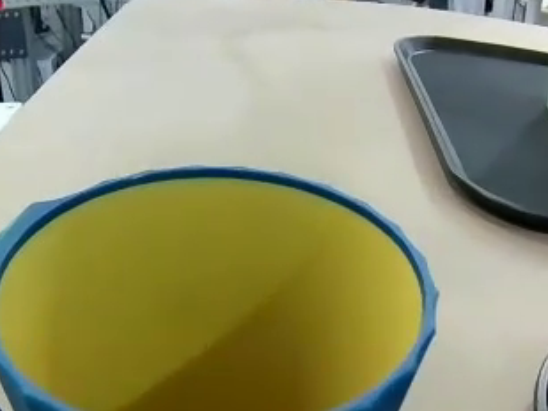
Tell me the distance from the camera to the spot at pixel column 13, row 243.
11.1 centimetres
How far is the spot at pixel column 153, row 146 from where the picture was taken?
41.6 centimetres
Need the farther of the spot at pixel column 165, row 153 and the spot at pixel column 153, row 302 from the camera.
the spot at pixel column 165, row 153
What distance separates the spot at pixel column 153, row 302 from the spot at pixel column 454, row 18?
73.4 centimetres
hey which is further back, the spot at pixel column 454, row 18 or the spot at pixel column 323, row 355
the spot at pixel column 454, row 18
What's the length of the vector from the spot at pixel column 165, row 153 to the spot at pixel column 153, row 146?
1.4 centimetres
